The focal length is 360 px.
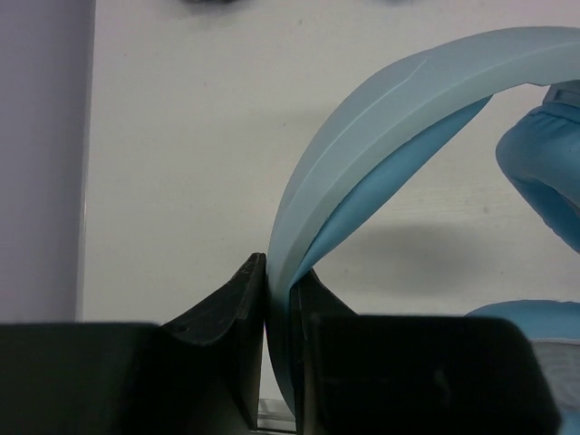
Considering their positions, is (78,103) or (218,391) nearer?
(218,391)

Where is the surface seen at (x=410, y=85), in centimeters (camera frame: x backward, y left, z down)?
(-10.2, -3.4, -4.0)

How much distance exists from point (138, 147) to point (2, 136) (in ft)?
0.493

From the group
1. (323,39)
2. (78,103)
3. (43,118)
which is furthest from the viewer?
(78,103)

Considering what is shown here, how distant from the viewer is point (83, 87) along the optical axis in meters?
0.518

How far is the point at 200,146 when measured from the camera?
1.486 ft

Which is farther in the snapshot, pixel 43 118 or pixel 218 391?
pixel 43 118

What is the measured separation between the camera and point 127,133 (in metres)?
0.479

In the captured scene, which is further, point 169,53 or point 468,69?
point 169,53

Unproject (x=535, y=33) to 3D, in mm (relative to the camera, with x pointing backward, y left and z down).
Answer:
(-96, -67, -52)

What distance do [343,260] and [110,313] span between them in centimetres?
31.4

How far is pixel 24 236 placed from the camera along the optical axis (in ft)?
1.448

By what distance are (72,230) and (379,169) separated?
1.721 ft

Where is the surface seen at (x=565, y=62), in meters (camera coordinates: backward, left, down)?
(-0.090, -0.071, -0.041)

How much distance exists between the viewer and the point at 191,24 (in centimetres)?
47.0

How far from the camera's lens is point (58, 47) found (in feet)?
1.623

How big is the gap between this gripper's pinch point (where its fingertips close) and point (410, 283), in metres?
0.275

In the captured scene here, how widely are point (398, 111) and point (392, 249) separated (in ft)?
1.017

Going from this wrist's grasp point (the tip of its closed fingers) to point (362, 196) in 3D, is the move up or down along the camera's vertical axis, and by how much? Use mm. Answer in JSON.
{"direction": "up", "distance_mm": 24}

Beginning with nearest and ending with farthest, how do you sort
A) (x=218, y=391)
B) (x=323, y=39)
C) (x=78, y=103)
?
(x=218, y=391) → (x=323, y=39) → (x=78, y=103)

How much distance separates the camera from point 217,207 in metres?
0.441

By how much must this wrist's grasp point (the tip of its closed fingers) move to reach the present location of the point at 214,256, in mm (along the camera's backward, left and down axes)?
(-287, 90, 27)

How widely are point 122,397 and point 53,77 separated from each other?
596 millimetres

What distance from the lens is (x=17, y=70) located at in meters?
0.439

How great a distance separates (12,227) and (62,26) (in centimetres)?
29.6

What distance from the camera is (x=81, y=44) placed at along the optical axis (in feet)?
1.727

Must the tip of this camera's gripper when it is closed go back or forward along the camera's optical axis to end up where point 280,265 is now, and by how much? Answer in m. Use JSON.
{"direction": "back", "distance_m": 0.034}
